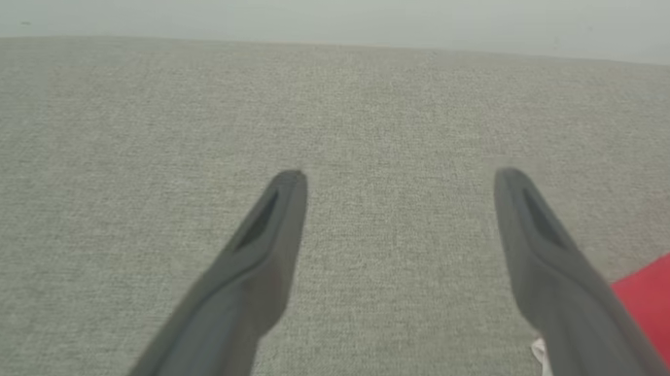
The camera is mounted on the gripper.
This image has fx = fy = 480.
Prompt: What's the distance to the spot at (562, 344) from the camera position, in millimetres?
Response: Depth: 68 millimetres.

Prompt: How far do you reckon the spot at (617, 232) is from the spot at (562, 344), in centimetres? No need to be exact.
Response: That's roughly 20 centimetres.

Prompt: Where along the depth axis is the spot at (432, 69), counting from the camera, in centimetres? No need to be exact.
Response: 38 centimetres or so.

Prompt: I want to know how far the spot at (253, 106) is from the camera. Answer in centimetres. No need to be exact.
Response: The depth is 33 centimetres.

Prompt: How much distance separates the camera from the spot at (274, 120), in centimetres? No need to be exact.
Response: Roughly 31 centimetres from the viewpoint.

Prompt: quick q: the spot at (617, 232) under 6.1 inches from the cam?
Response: Nope.

